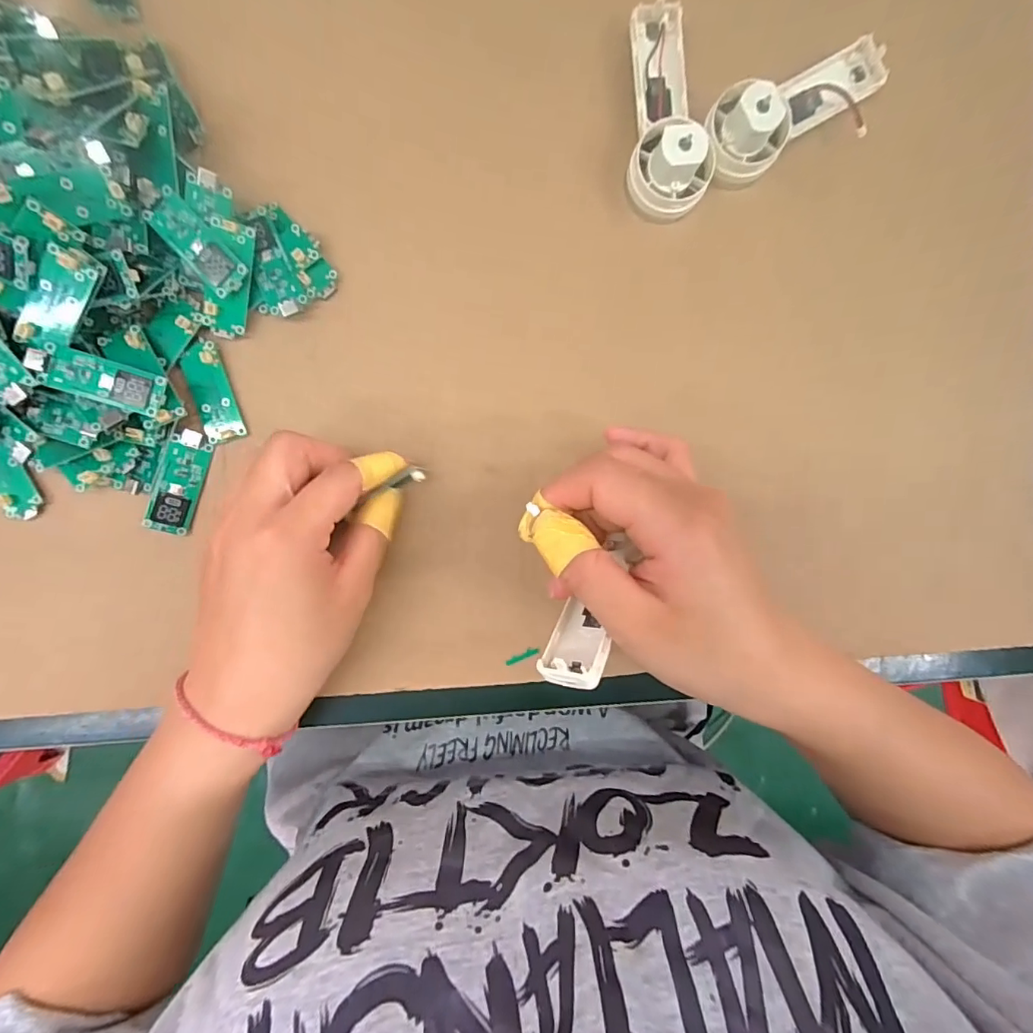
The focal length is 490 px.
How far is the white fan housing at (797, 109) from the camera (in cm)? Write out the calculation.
Edges: (711, 145), (887, 79)
Actual span ≈ 9.2 cm
Span in the image = √((887 - 711)² + (145 - 79)²) = 188 px
Depth = focal length × actual span / span in the image = 490 × 9.2 / 188 = 24.0 cm
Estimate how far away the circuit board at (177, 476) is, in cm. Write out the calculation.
Edges: (193, 430), (164, 533)
Actual span ≈ 5.3 cm
Span in the image = √((193 - 164)² + (533 - 430)²) = 107 px
Depth = focal length × actual span / span in the image = 490 × 5.3 / 107 = 24.3 cm
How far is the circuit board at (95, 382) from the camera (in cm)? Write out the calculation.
Edges: (25, 356), (164, 400)
Actual span ≈ 6.5 cm
Span in the image = √((164 - 25)² + (400 - 356)²) = 146 px
Depth = focal length × actual span / span in the image = 490 × 6.5 / 146 = 21.8 cm
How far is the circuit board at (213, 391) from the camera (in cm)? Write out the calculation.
Edges: (194, 342), (230, 441)
Actual span ≈ 5.2 cm
Span in the image = √((230 - 194)² + (441 - 342)²) = 105 px
Depth = focal length × actual span / span in the image = 490 × 5.2 / 105 = 24.3 cm
